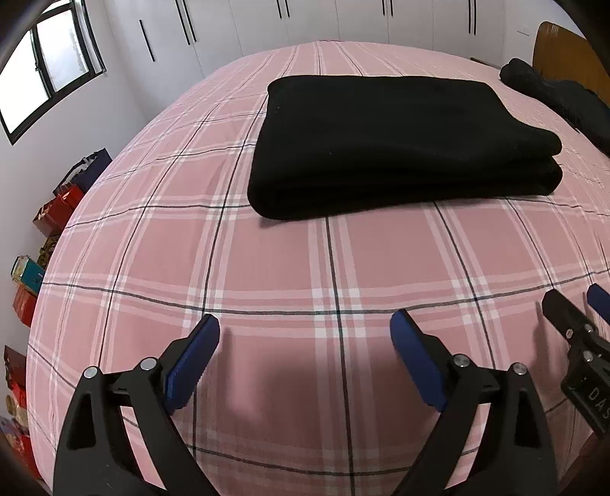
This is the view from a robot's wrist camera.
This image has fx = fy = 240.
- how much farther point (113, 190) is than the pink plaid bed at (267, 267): 3.6 inches
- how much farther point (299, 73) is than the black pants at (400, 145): 10.3 inches
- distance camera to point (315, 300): 4.6 inches
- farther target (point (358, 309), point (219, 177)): point (219, 177)
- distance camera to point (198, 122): 11.4 inches
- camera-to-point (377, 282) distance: 4.7 inches
